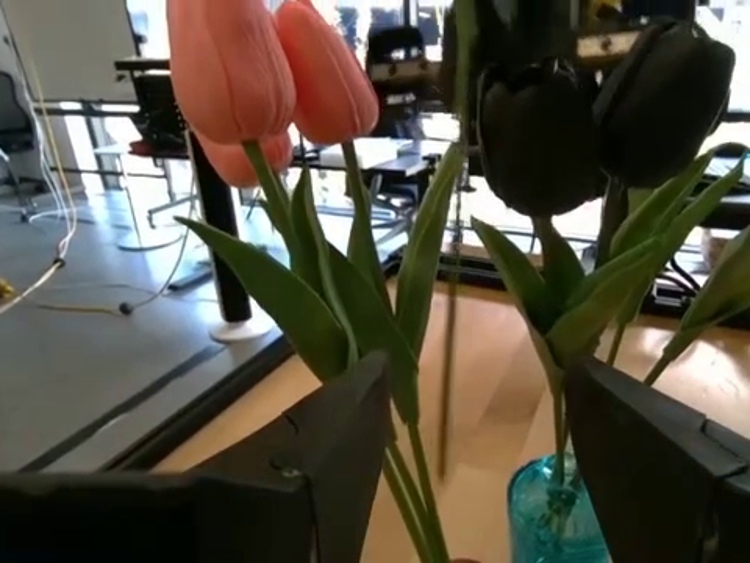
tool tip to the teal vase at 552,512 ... 23.4 cm.
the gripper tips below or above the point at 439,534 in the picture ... Above.
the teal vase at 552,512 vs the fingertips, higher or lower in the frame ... Lower.
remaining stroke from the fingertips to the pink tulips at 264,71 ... 6.0 cm.
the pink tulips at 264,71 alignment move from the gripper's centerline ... Left by 5.9 cm / up by 6.4 cm.
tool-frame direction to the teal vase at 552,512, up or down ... Down.
